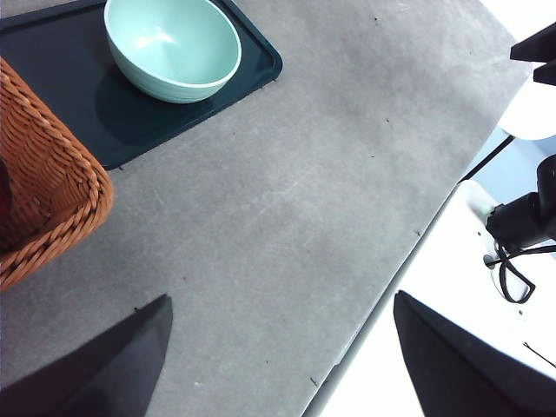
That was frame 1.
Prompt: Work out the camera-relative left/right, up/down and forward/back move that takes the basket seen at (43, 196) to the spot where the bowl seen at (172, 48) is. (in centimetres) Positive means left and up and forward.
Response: [-5.9, 15.8, 12.4]

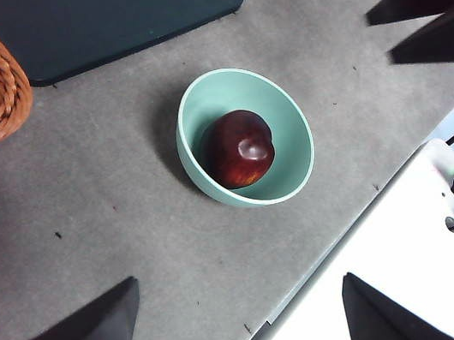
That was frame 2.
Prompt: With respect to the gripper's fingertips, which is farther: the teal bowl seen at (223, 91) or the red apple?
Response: teal bowl

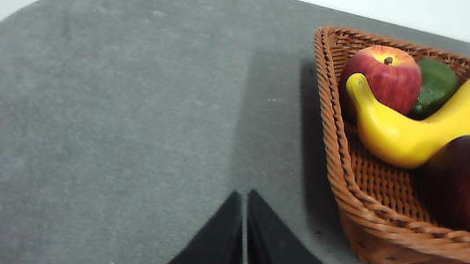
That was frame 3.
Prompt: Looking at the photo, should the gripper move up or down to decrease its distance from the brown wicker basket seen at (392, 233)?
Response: down

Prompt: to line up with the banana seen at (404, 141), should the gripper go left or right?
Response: right

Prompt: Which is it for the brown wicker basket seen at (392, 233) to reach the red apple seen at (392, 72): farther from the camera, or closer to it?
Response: farther

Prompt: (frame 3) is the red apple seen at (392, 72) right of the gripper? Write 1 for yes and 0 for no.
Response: 1

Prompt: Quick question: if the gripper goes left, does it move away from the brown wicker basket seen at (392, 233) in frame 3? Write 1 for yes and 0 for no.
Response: 1

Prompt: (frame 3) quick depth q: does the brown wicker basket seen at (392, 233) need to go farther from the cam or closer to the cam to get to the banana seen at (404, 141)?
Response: farther

